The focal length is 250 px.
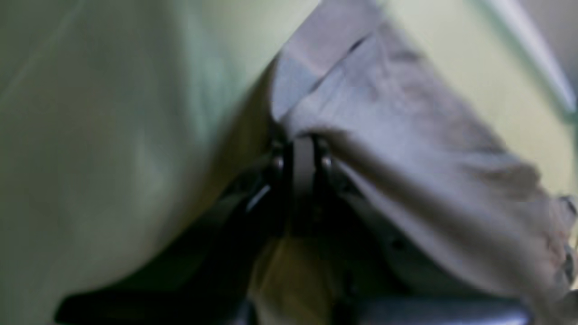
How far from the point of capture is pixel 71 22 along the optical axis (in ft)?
0.645

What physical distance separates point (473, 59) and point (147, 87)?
466 mm

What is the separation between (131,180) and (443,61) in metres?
0.425

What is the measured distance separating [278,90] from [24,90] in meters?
0.200

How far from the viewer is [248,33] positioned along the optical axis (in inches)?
9.99

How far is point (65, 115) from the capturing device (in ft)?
0.619

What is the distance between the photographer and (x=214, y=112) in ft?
0.756

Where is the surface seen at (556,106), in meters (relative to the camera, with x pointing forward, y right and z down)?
(0.485, 0.531, -0.119)

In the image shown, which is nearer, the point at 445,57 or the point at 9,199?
the point at 9,199

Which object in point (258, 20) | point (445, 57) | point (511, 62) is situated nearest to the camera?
point (258, 20)

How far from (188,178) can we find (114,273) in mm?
90

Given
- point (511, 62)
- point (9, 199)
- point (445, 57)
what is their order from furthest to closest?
point (511, 62)
point (445, 57)
point (9, 199)

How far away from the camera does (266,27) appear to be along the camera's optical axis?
0.860ft

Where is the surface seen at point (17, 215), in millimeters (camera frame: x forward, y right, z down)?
(171, -197, 36)

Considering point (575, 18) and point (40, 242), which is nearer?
point (40, 242)

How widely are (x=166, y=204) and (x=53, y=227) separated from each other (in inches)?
3.01

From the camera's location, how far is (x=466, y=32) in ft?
1.301

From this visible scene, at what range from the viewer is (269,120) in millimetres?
236

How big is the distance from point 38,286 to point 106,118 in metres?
0.131

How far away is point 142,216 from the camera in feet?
0.653

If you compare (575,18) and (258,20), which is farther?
(575,18)

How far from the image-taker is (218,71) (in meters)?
0.237

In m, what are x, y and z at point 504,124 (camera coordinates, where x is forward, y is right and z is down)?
(0.405, 0.350, -0.067)
